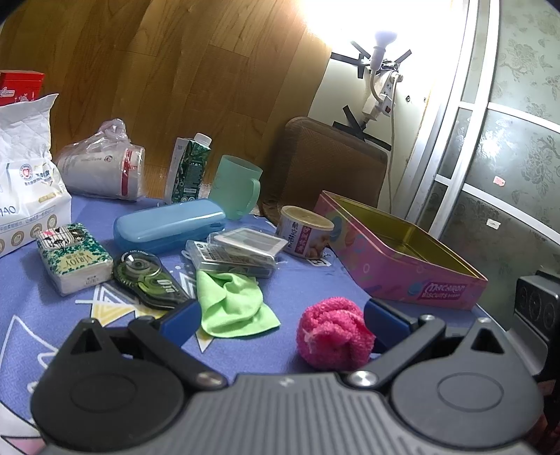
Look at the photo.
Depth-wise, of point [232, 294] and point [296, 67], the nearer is point [232, 294].
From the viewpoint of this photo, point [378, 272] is 13 inches away.
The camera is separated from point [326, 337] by 7 inches.
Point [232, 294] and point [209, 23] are 19 inches apart.
